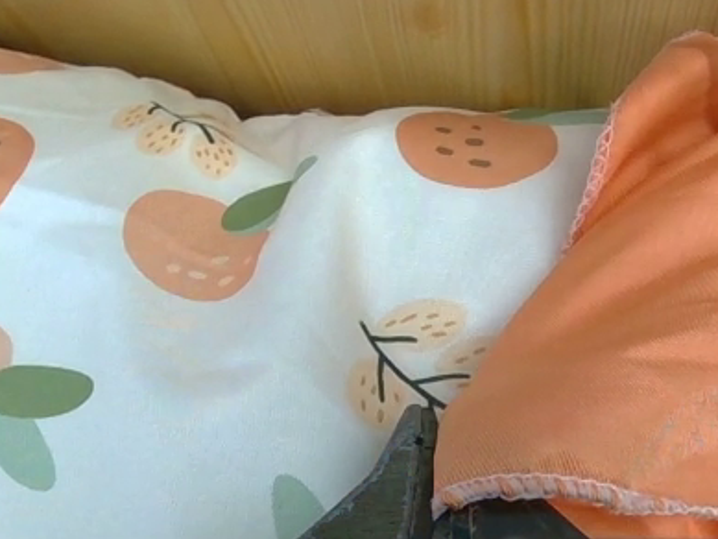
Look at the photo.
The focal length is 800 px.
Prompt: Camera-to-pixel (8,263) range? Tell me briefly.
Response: The camera is separated from pixel (8,263) by 19.2 cm.

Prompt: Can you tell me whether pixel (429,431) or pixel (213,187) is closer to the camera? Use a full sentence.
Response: Of pixel (429,431) and pixel (213,187), the shallower in depth is pixel (429,431).

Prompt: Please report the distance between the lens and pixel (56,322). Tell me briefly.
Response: The camera is separated from pixel (56,322) by 18.1 cm.

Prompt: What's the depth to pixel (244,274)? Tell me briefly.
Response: The image puts pixel (244,274) at a depth of 18.1 cm.

